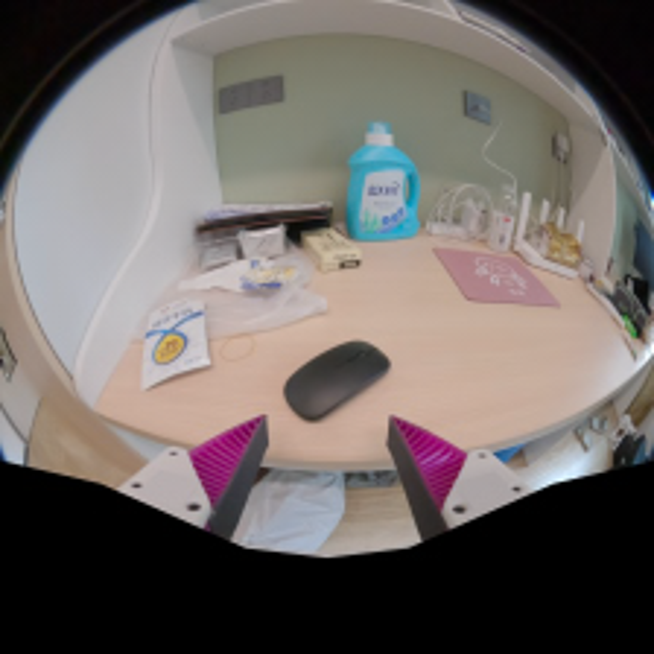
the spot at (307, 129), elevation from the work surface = 10.5 in
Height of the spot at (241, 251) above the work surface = 1.2 in
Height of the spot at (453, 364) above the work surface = 0.0 in
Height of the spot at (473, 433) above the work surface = 0.0 in
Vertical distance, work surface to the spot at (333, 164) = 6.5 in
